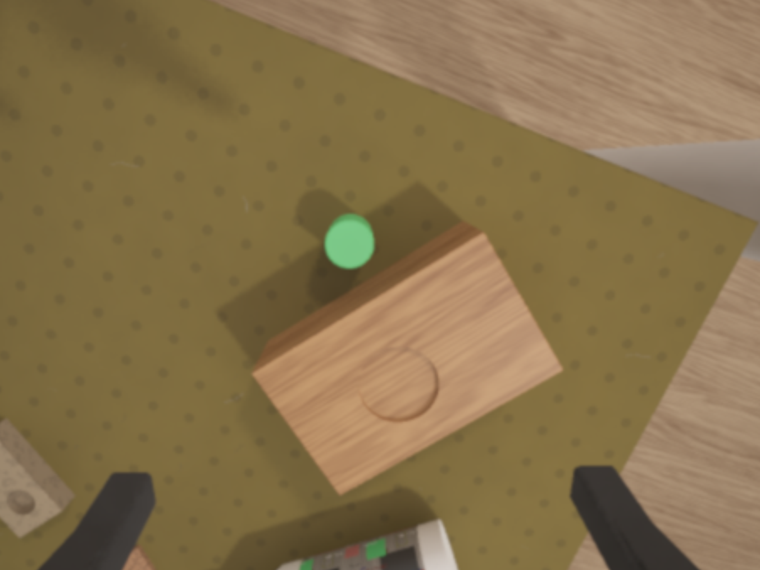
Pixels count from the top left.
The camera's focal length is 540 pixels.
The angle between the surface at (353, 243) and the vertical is 90°.
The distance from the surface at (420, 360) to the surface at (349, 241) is 7.6 cm.
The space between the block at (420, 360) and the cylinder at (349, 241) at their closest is 1.6 cm.
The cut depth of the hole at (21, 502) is 0.7 cm.
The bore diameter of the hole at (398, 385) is 4.4 cm.
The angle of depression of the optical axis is 77°.
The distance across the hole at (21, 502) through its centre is 1.9 cm.
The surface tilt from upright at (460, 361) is 90°.
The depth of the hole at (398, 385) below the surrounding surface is 0.4 cm.
